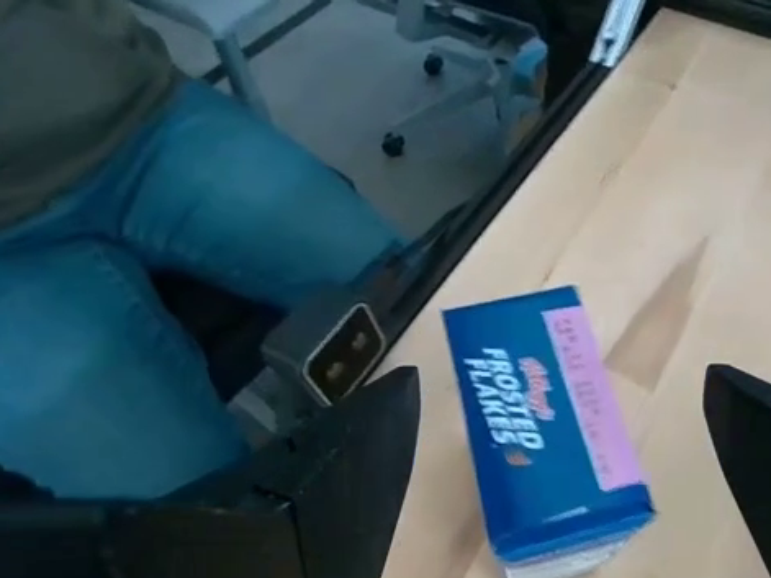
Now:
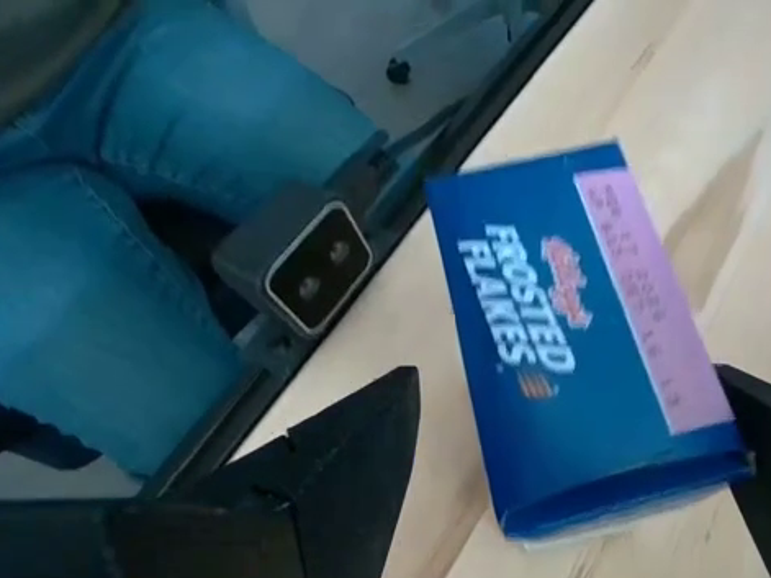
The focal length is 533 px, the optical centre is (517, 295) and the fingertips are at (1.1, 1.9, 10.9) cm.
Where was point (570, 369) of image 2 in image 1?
[540, 448]
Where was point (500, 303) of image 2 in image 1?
[493, 402]
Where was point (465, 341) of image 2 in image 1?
[470, 426]
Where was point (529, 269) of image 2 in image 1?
[513, 379]
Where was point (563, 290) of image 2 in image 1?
[535, 394]
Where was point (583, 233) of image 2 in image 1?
[549, 353]
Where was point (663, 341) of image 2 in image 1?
[600, 428]
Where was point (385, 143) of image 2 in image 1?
[398, 249]
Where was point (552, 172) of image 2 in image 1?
[528, 309]
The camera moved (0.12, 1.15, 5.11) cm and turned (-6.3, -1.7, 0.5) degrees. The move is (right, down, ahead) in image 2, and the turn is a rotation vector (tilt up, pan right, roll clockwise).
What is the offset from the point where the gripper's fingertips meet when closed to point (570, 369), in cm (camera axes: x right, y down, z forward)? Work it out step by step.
In image 1: (540, 448)
Lens distortion: small
Corrected for the turn = (540, 448) rotated by (6.3, 1.7, -0.5) degrees = (556, 386)
Shift in y = 386 - 369 = 17 px
Pixels from centre = 386 - 295 = 91 px
Depth = (focal length * move down - pixels from centre * move ahead) / shift = (533 * 1.15 - 91 * 5.11) / 17 = (612.95 - 465.01) / 17 = 147.94 / 17 = 8.7 cm
Right of the camera = (x - centre x) * depth / focal length = (570 - 517) * 8.7 / 533 = 0.9 cm
Down from the camera = (y - centre y) * depth / focal length = (369 - 295) * 8.7 / 533 = 1.2 cm
Offset = (right, down, depth) - fingertips = (0.9, 1.2, 8.7) - (1.1, 1.9, 10.9) = (-0.2, -0.7, -2.2) cm
Between the fingers? maybe
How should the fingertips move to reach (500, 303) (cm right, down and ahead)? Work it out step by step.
In image 1: (493, 402)
Lens distortion: small
Corrected for the turn = (493, 402) rotated by (6.3, 1.7, -0.5) degrees = (510, 342)
Shift in y = 342 - 303 = 39 px
Pixels from centre = 342 - 295 = 47 px
Depth = (focal length * move down - pixels from centre * move ahead) / shift = (533 * 1.15 - 47 * 5.11) / 39 = (612.95 - 240.17) / 39 = 372.78 / 39 = 9.6 cm
Right of the camera = (x - centre x) * depth / focal length = (500 - 517) * 9.6 / 533 = -0.3 cm
Down from the camera = (y - centre y) * depth / focal length = (303 - 295) * 9.6 / 533 = 0.1 cm
Offset = (right, down, depth) - fingertips = (-0.3, 0.1, 9.6) - (1.1, 1.9, 10.9) = (-1.4, -1.8, -1.3) cm
Between the fingers? no
